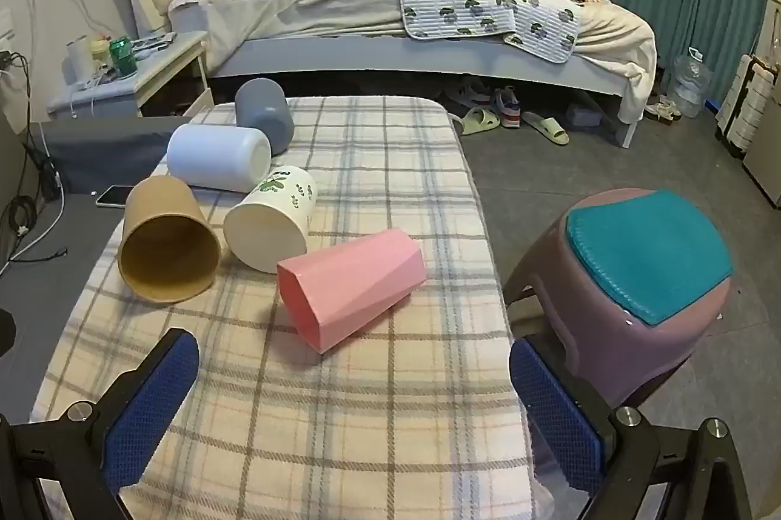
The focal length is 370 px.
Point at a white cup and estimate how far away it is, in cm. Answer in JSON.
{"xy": [266, 230], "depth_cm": 28.5}
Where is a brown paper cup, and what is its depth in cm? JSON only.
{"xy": [168, 257], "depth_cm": 32.6}
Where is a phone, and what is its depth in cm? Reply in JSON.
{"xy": [114, 197], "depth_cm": 70.2}
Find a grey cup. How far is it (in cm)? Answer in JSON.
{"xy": [259, 101], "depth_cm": 42.2}
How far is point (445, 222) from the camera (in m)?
0.35
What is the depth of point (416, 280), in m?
0.27
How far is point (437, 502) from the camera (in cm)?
17.8
